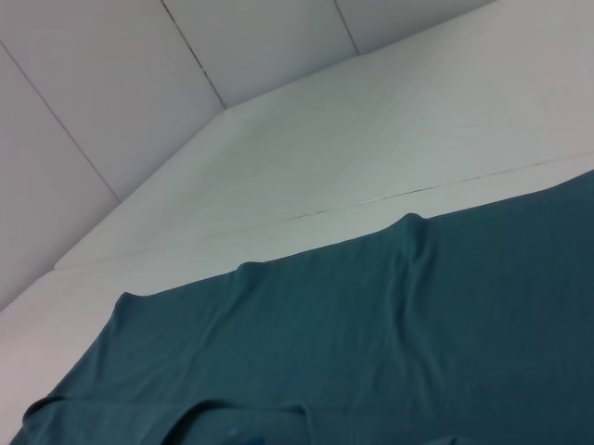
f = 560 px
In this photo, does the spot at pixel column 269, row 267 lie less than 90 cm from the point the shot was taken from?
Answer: Yes.
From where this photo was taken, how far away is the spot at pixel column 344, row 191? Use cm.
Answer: Around 63.9 cm.
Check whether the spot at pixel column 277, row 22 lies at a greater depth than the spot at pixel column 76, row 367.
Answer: Yes.
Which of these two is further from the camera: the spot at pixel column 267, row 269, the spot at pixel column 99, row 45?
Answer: The spot at pixel column 99, row 45.
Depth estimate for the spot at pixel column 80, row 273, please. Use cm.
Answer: Around 87.6 cm.
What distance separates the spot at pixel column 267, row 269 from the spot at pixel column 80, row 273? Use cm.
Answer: Around 43.8 cm.
